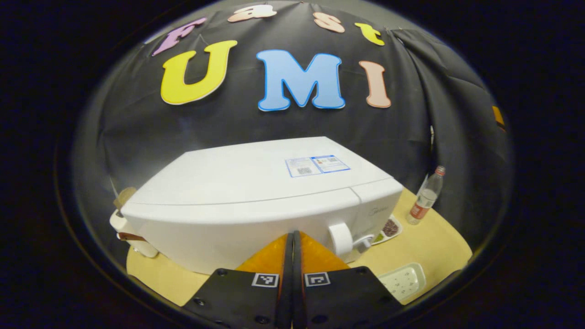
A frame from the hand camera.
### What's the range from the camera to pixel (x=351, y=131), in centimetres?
57.2

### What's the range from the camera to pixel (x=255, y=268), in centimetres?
7.3

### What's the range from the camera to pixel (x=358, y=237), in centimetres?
17.8

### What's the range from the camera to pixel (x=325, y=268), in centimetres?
7.3

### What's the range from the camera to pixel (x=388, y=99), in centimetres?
54.7

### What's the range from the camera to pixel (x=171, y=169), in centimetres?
21.9

